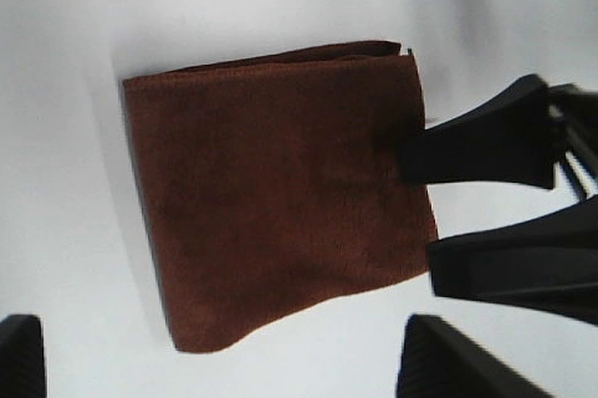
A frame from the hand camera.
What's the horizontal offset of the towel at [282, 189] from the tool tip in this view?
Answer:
1.2 inches to the right, approximately.
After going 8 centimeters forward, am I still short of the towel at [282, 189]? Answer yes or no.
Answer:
Yes.
